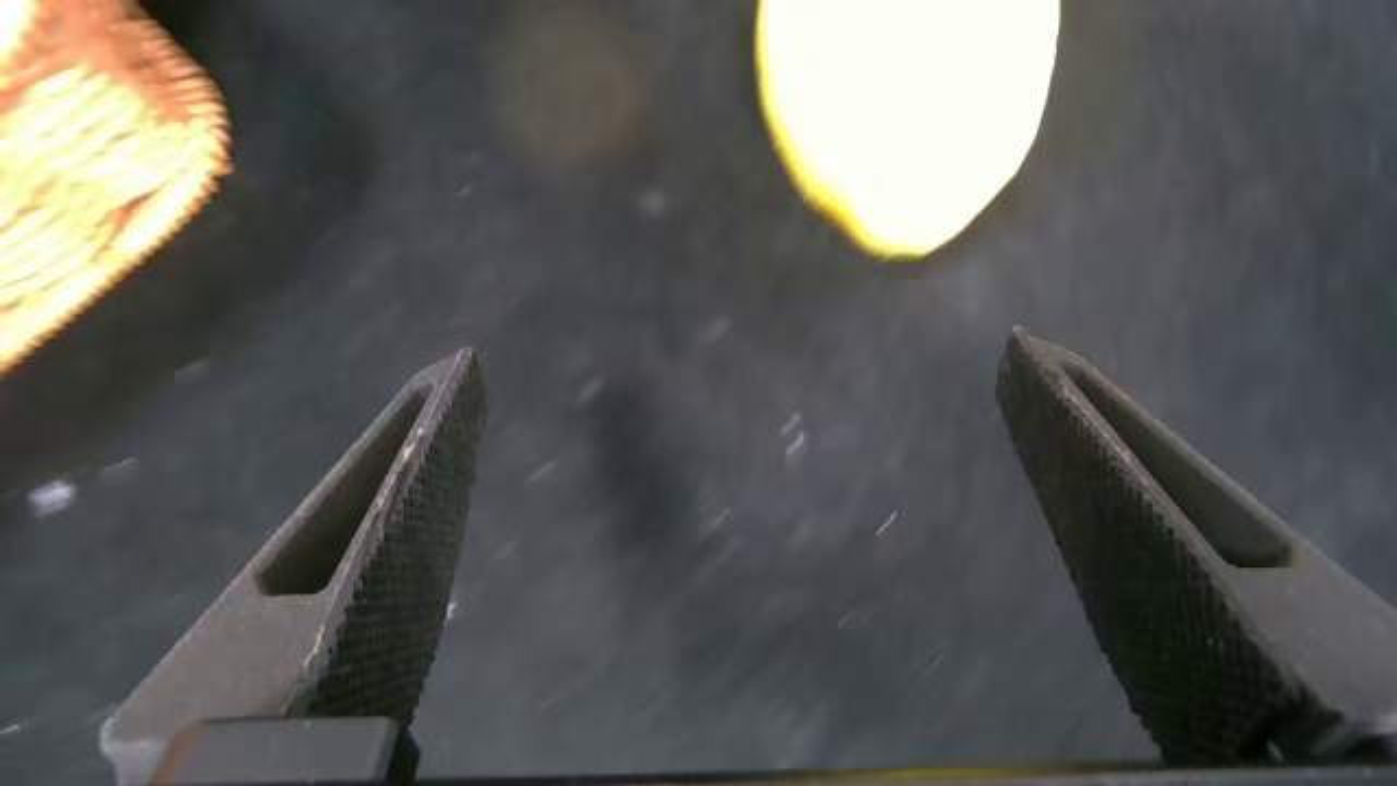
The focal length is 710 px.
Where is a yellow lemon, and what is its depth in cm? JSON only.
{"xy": [900, 79], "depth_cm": 15.4}
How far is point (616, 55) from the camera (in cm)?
18.5
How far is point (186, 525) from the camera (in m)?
0.164
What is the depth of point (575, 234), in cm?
18.2
